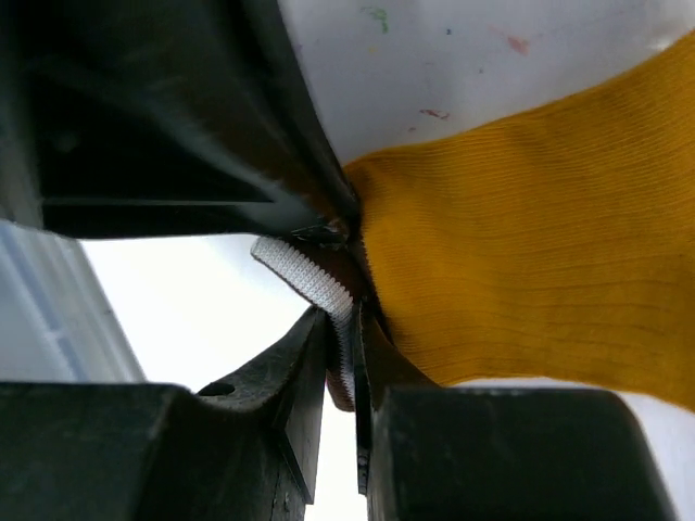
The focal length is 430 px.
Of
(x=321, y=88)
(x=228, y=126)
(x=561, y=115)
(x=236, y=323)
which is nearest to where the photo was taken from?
(x=228, y=126)

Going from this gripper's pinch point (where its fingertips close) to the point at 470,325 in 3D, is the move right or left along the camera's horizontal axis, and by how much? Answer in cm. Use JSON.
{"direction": "right", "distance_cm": 4.2}

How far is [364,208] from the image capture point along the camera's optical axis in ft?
0.448

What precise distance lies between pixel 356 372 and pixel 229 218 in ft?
0.183

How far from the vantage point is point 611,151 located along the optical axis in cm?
10.4

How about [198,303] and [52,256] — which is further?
[52,256]

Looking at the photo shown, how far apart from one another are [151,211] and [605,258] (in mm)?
116

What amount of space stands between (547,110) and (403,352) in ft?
0.279

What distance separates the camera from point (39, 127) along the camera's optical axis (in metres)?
0.062

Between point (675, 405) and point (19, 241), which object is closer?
point (675, 405)

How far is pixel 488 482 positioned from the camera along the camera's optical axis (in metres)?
0.029

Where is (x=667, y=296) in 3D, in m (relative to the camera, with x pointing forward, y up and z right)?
(0.106, -0.010, 0.078)

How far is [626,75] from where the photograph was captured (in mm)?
99

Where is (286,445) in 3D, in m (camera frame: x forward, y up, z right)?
(0.070, -0.031, -0.012)

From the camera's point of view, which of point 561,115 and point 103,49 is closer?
point 103,49

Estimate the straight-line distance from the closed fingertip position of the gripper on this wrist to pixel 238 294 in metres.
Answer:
0.068

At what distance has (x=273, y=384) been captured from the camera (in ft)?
0.256

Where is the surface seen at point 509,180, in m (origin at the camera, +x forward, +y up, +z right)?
(0.117, 0.021, 0.042)

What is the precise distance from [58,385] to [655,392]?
13.7cm

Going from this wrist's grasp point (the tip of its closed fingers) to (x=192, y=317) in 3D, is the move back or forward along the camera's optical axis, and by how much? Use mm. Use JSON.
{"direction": "forward", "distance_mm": 71}

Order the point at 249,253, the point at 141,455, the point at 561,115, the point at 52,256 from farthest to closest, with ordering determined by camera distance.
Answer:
the point at 52,256 → the point at 249,253 → the point at 561,115 → the point at 141,455

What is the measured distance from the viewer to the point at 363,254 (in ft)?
0.461

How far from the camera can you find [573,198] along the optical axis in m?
0.111

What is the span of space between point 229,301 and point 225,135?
0.144 meters

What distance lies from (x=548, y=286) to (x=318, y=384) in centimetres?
7.0

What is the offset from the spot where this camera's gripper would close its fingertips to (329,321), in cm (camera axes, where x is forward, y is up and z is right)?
(-1.4, -0.2, -0.3)

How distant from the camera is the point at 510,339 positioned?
13.1 cm
